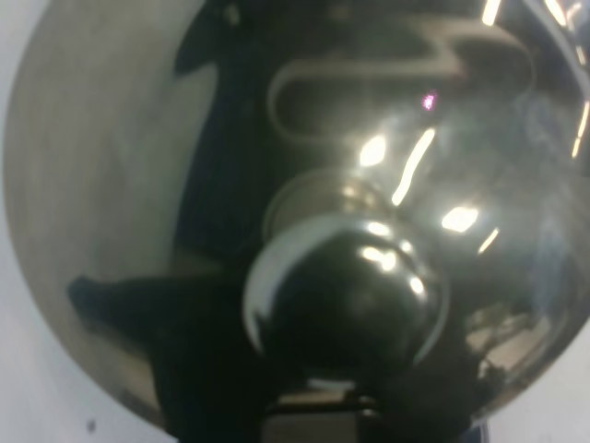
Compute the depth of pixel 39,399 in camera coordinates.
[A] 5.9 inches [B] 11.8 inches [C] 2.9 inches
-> B
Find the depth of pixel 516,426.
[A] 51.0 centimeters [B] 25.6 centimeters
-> B
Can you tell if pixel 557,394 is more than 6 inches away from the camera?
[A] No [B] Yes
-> B
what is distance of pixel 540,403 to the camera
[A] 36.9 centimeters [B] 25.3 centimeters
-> B
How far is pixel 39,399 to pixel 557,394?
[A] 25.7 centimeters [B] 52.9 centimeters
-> A
